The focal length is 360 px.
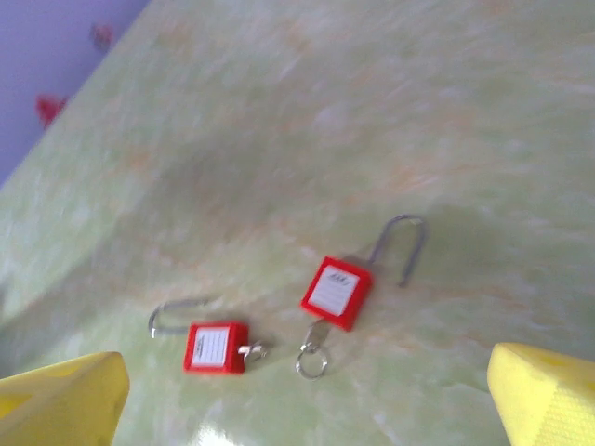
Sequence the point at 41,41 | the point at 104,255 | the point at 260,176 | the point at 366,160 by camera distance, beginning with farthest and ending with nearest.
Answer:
the point at 41,41
the point at 104,255
the point at 260,176
the point at 366,160

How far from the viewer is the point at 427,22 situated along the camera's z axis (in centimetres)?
37.6

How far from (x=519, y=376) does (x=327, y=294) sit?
0.187 metres

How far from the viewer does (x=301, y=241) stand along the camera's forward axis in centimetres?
31.7

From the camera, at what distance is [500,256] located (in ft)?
0.829

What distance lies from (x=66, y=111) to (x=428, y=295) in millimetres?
627

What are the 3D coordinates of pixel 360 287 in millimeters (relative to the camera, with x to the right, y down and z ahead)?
(43, 46, 260)

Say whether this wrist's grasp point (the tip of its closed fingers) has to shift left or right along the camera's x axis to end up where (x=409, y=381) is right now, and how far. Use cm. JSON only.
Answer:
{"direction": "right", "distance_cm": 7.1}

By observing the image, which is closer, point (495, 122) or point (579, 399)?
point (579, 399)

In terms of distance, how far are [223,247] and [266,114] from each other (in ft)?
0.526

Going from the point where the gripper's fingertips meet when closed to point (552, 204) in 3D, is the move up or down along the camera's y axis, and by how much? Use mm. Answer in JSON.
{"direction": "up", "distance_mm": 50}

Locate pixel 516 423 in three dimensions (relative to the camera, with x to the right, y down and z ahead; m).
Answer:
(0.050, 0.046, 0.083)

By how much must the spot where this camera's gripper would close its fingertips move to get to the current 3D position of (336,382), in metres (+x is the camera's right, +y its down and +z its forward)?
(0.024, 0.076, 0.164)

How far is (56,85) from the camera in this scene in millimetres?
660

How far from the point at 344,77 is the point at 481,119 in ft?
0.490

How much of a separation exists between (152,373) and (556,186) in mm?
356

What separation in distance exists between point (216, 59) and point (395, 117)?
0.928 ft

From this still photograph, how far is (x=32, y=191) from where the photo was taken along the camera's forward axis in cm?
51.9

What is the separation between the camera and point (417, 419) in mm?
229

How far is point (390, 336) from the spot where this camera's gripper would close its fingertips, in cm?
18.1

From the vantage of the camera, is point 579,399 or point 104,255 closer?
point 579,399

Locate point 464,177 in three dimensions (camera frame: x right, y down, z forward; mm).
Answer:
(131, -37, 288)

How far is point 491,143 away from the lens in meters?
0.292

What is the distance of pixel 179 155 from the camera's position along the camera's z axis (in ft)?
1.413

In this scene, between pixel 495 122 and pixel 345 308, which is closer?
pixel 345 308

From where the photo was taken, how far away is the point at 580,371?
73 mm

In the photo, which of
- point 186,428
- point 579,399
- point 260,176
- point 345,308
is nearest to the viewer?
point 579,399
